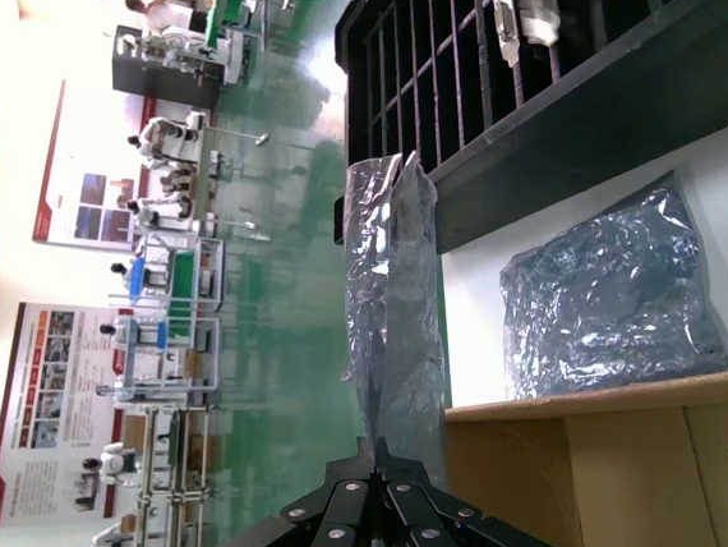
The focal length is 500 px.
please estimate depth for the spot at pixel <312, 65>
roughly 4.14 meters
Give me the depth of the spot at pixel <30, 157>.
roughly 6.94 meters
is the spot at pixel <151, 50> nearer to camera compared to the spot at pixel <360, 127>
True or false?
false
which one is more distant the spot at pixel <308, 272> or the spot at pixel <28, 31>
the spot at pixel <28, 31>
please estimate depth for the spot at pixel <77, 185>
roughly 7.13 meters
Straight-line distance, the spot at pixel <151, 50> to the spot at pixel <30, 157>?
roughly 2.38 meters
